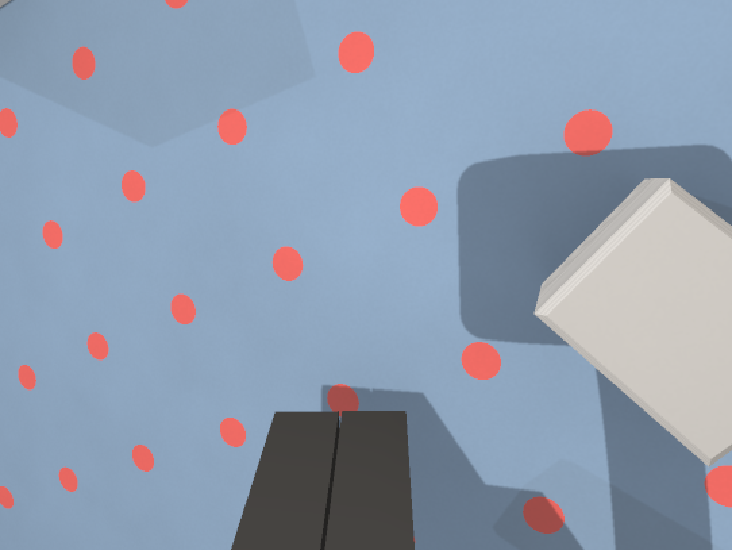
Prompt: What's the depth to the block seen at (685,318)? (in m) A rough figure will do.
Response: 0.07 m

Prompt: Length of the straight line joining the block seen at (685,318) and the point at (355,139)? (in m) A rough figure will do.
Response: 0.08 m

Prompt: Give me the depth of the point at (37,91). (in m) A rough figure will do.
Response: 0.15 m

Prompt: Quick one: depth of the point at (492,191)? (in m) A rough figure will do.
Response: 0.11 m

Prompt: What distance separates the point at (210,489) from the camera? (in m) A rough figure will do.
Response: 0.15 m

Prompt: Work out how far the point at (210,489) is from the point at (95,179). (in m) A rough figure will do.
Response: 0.10 m

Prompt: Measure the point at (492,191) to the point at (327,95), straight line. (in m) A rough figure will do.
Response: 0.04 m

